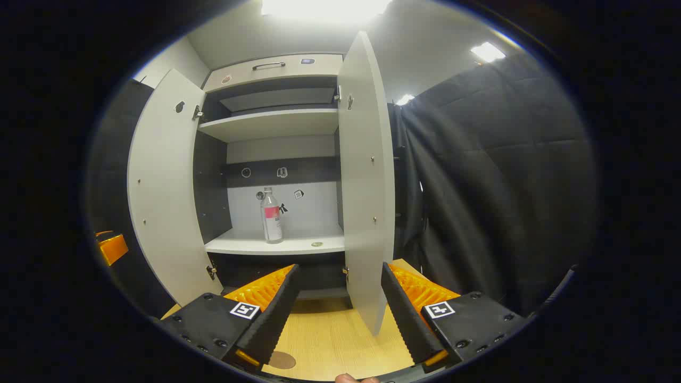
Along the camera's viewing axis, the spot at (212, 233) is 45.7 cm out.
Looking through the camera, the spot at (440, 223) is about 94.8 cm away.
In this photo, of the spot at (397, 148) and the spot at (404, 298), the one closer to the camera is the spot at (404, 298).
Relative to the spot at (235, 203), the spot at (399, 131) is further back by 59.2 cm.
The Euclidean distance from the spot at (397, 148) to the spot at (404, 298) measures 122.8 cm.
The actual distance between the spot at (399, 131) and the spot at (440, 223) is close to 83.9 cm.
